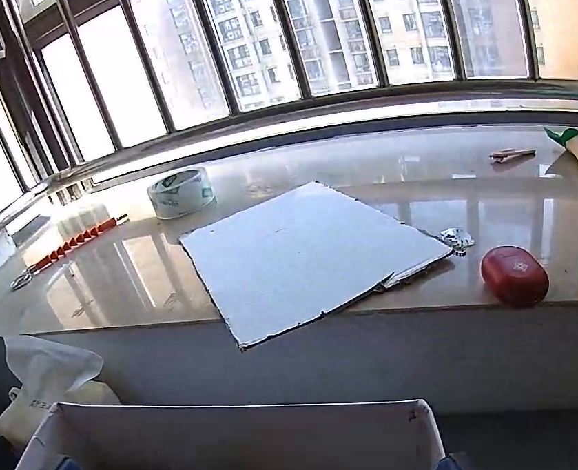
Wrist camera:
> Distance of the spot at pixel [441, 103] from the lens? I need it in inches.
Close to 29.3 inches.
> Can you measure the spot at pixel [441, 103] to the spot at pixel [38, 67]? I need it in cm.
I'd say 82.2 centimeters.
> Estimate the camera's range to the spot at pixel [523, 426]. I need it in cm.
The camera is 30.7 centimeters from the spot at pixel [523, 426].
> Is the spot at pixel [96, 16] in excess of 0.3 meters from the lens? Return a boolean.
true
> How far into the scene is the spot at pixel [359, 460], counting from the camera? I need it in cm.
Depth: 25.3 centimeters.
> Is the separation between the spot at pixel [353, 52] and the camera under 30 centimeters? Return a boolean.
false
